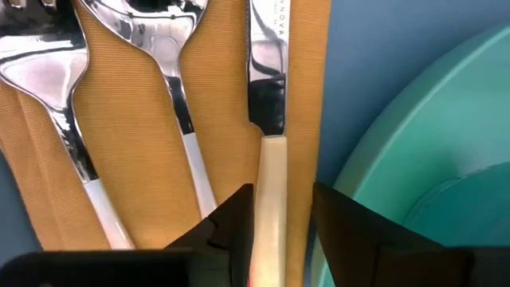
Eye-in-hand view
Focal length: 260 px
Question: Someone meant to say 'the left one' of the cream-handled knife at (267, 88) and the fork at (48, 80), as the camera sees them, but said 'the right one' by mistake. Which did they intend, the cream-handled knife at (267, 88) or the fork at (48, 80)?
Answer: the fork

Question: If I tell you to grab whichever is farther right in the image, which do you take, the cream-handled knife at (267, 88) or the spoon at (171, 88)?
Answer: the cream-handled knife

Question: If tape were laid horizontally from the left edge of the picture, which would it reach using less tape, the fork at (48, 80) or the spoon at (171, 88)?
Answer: the fork

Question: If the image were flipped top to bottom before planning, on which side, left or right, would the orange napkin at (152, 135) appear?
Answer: left

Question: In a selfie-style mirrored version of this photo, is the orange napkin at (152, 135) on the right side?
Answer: yes

